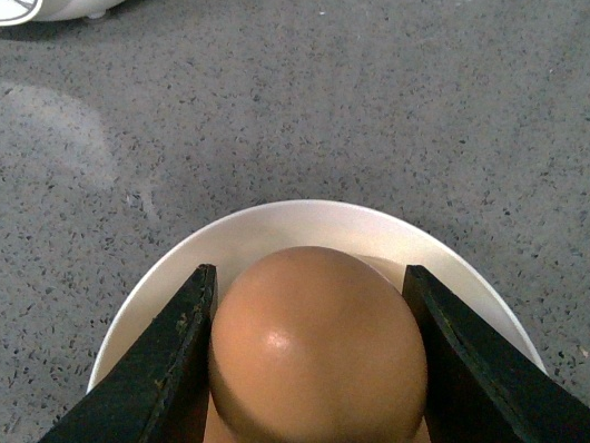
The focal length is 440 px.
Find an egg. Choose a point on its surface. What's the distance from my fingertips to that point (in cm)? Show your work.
Where the fingertips would meet: at (299, 280), depth ≈ 10.0 cm
Egg: at (316, 348), depth ≈ 7.3 cm
Ahead = object depth - fingertip depth = 7.3 - 10.0 = -2.7 cm
Right of the fingertips ≈ 0.1 cm
Down from the fingertips ≈ 0.5 cm
Straight-line distance = √(ahead² + right² + down²) = √((-2.7)² + 0.1² + 0.5²) = 2.7 cm
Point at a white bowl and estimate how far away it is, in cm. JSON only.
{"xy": [249, 234], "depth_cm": 14.3}
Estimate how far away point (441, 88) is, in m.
0.244
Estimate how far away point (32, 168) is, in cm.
22.0
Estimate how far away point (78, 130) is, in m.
0.235
